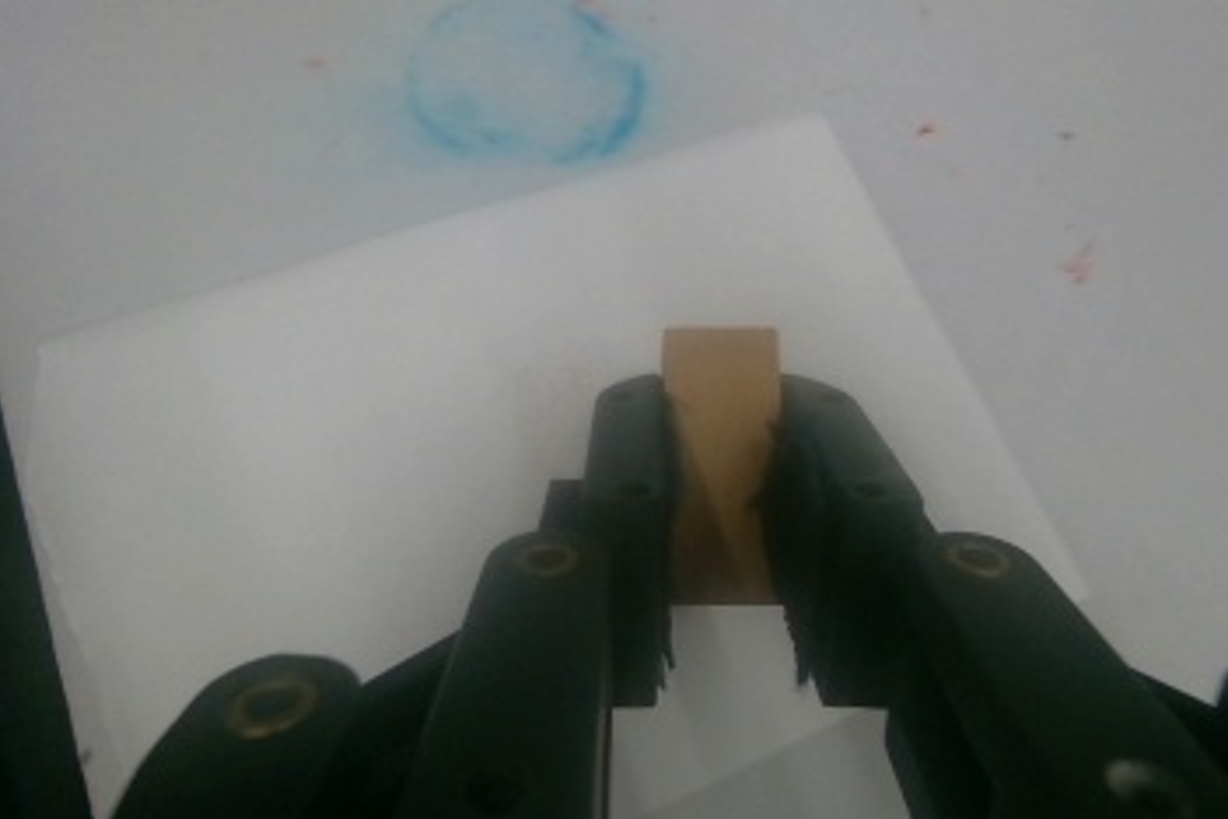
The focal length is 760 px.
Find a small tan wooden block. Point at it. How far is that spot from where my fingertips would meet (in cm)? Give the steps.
Where the fingertips would meet: at (716, 464), depth ≈ 11.2 cm
Small tan wooden block: at (722, 435), depth ≈ 10.0 cm
Forward = object depth - fingertip depth = 10.0 - 11.2 = -1.2 cm
Right of the fingertips ≈ 0.0 cm
Down from the fingertips ≈ -0.4 cm
Straight-line distance = √(forward² + right² + down²) = √((-1.2)² + 0.0² + (-0.4)²) = 1.3 cm
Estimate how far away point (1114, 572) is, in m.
0.136
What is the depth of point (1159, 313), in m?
0.155
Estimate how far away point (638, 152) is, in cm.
15.3
